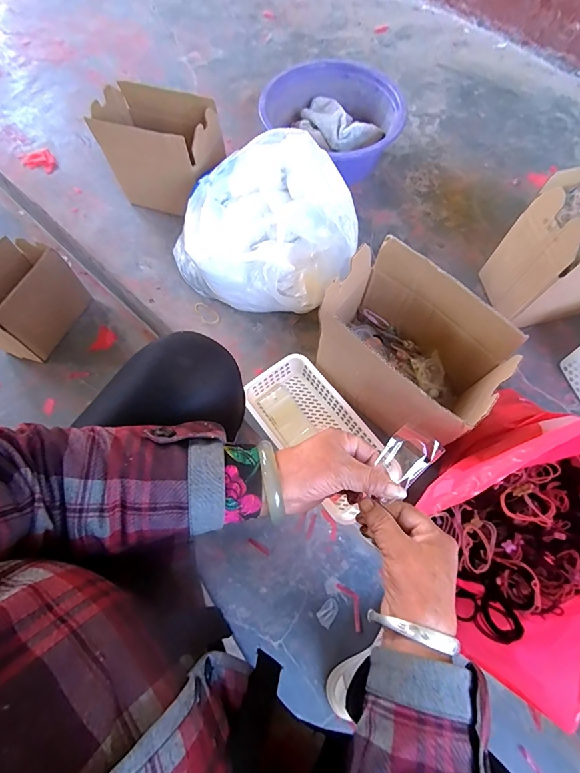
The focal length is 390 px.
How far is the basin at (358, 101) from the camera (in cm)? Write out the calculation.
Edge pixels: (282, 72), (389, 145)
Physical size ≈ 27.4 cm
Apparent size = √((389 - 282)² + (145 - 72)²) = 130 px
Depth = focal length · physical size / apparent size = 390 · 27.4 / 130 = 82.2 cm
